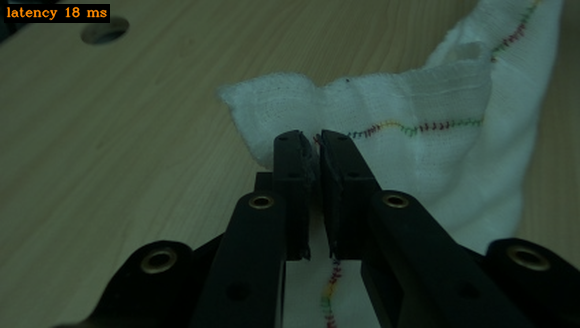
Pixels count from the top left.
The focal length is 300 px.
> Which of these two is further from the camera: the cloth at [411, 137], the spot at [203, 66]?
The spot at [203, 66] is the farther one.
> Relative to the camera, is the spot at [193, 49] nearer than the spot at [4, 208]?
no
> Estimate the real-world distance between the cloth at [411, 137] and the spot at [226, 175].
Roughly 13.2 cm in a straight line.
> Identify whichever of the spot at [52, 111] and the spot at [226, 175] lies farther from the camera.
I'd go with the spot at [52, 111].
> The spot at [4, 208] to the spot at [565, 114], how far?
Just about 43.0 cm.
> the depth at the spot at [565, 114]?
It's roughly 23.8 cm from the lens.
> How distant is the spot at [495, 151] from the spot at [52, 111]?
The distance is about 33.3 cm.
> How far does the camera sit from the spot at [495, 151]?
16.1 cm, roughly.
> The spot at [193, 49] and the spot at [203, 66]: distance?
2.8 cm or so.
